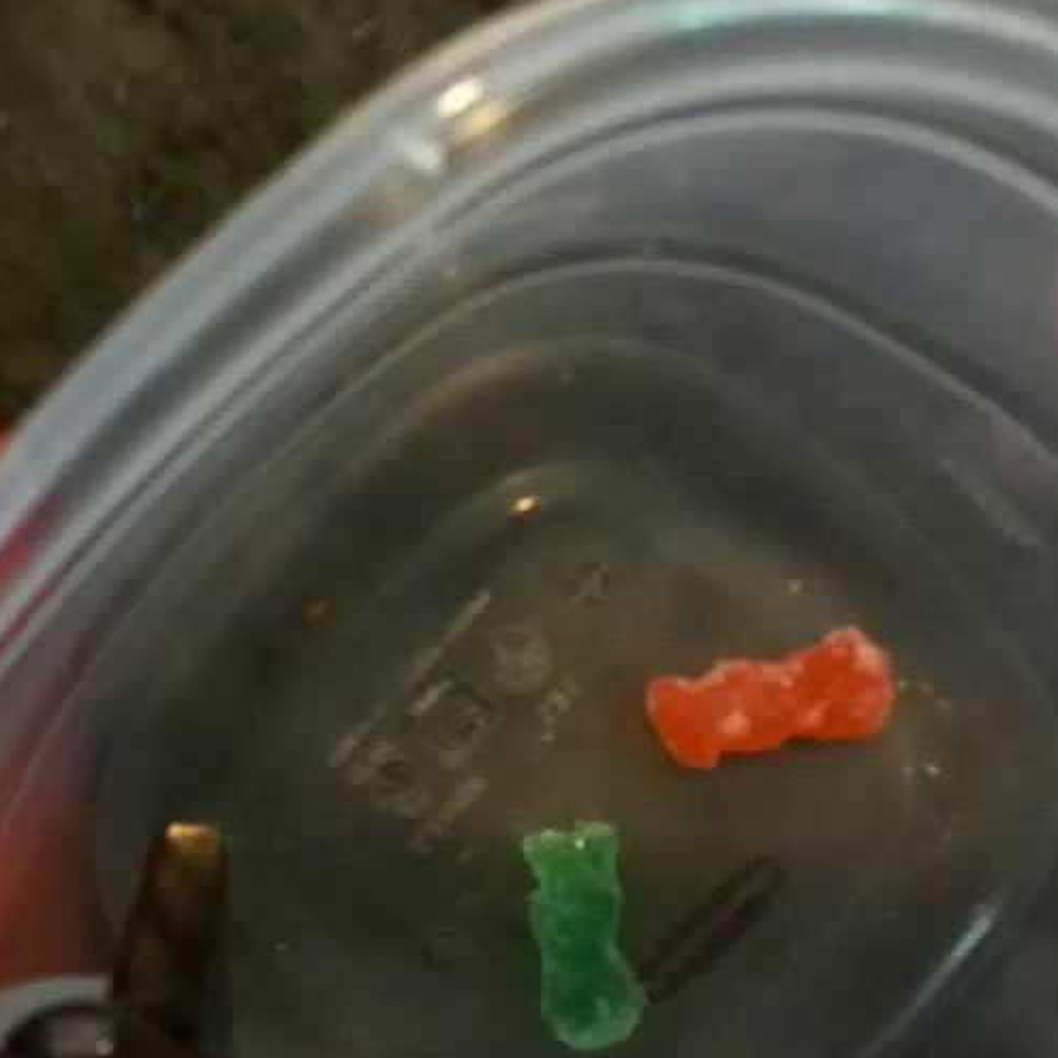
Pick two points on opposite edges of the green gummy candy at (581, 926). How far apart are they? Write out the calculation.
True span ~ 3.0 cm
Edges: (568, 829), (599, 1049)
Span in the image = sqrt((599 - 568)**2 + (1049 - 829)**2) = 222 px
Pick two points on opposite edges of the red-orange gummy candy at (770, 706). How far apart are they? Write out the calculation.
True span ~ 3.0 cm
Edges: (658, 737), (893, 673)
Span in the image = sqrt((893 - 658)**2 + (737 - 673)**2) = 244 px
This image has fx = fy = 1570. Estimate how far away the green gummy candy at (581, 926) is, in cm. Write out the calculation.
Distance = focal length * true span / span in the image = 1570 * 3.0 / 222 = 21.2 cm
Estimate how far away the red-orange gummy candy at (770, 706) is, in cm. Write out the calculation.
Distance = focal length * true span / span in the image = 1570 * 3.0 / 244 = 19.3 cm
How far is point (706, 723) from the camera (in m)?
0.195
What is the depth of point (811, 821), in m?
0.203
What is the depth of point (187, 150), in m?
0.179
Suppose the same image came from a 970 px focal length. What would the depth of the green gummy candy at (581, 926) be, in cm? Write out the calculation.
Distance = focal length * true span / span in the image = 970 * 3.0 / 222 = 13.1 cm
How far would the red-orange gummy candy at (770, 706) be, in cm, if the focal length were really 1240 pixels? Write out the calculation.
Distance = focal length * true span / span in the image = 1240 * 3.0 / 244 = 15.2 cm
